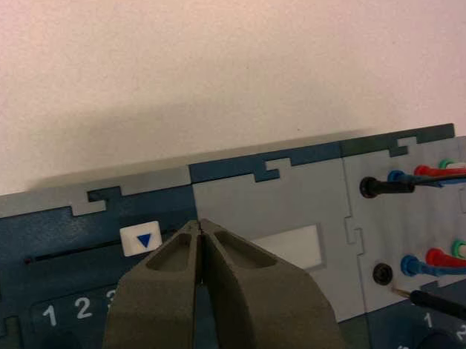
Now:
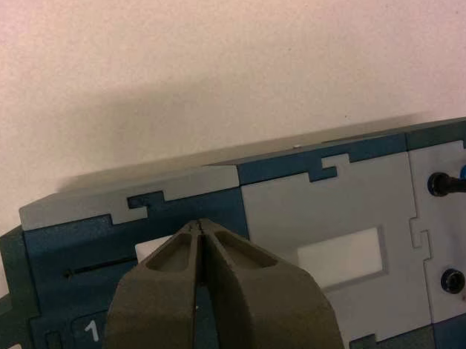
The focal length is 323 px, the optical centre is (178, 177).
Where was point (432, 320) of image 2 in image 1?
[365, 310]
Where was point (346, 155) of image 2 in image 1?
[287, 160]
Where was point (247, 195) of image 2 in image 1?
[198, 192]
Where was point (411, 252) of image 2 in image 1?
[346, 247]
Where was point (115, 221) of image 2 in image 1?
[75, 213]
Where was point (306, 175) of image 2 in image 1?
[251, 176]
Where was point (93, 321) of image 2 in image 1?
[51, 306]
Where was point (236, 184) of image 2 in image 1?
[188, 182]
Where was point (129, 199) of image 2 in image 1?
[89, 193]
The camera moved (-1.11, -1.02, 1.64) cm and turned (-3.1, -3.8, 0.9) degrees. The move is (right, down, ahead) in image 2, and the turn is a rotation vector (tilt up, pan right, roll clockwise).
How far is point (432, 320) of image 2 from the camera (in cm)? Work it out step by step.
In image 1: (365, 310)
Lens distortion: small
Corrected for the turn = (365, 310) rotated by (3.1, 3.8, -0.9) degrees = (392, 292)
Disparity in x = 392 - 432 = -40 px
Pixels from centre = 392 - 178 = 214 px
Depth = (focal length * move right - pixels from centre * move ahead) / disparity = (323 * (-1.11) - 214 * 1.64) / (-40) = (-358.53 - 350.96) / (-40) = -709.49 / (-40) = 17.7 cm
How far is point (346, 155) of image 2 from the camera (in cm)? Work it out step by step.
In image 1: (287, 160)
Lens distortion: small
Corrected for the turn = (287, 160) rotated by (3.1, 3.8, -0.9) degrees = (312, 140)
Disparity in x = 312 - 346 = -34 px
Pixels from centre = 312 - 178 = 134 px
Depth = (focal length * move right - pixels from centre * move ahead) / disparity = (323 * (-1.11) - 134 * 1.64) / (-34) = (-358.53 - 219.76) / (-34) = -578.29 / (-34) = 17.0 cm
